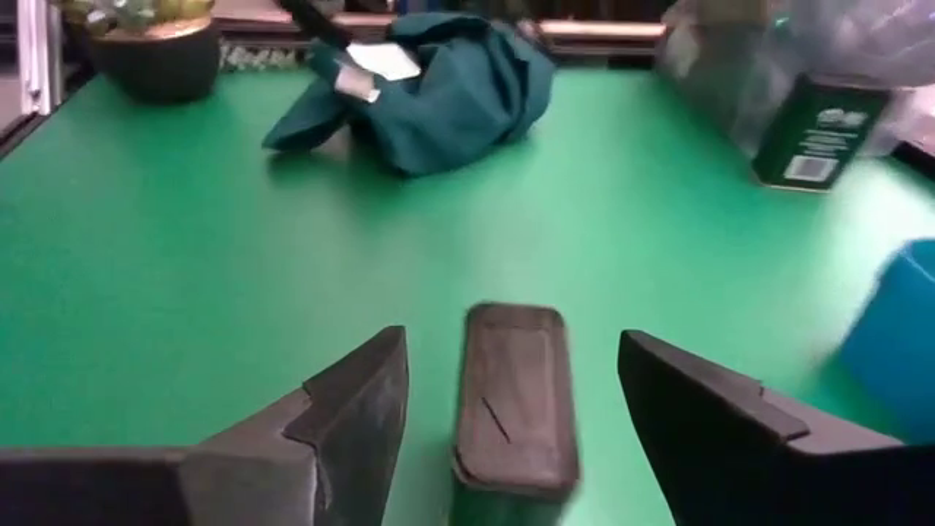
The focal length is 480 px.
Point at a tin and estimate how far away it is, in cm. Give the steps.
Location: (510, 395)
Edges: (455, 413), (574, 416)
Size in the image = √((574 − 455)² + (416 − 413)²) = 119 px
True size ≈ 3.0 cm
Distance from the camera = focal length × true size ÷ size in the image = 480 × 3.0 ÷ 119 = 12.1 cm
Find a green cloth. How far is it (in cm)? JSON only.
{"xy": [424, 73], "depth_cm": 37.6}
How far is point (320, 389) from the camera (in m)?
0.075
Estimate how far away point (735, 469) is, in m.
0.065
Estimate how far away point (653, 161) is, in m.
0.396
